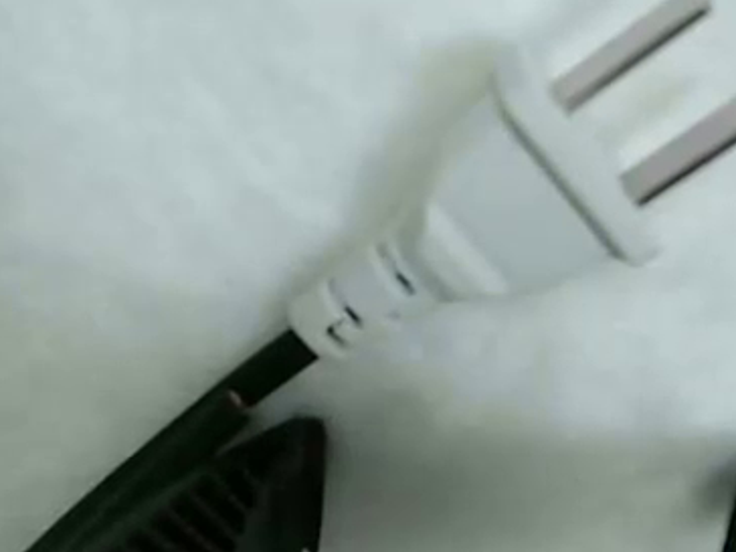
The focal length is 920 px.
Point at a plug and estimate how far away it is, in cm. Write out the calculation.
Location: (534, 201)
Opposite edges: (457, 123), (610, 258)
Size in the image = √((610 − 457)² + (258 − 123)²) = 204 px
Real size ≈ 2.0 cm
Depth = focal length × real size / size in the image = 920 × 2.0 / 204 = 9.0 cm
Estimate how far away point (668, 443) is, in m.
0.115
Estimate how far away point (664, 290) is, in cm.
10.5
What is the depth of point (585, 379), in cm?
11.1
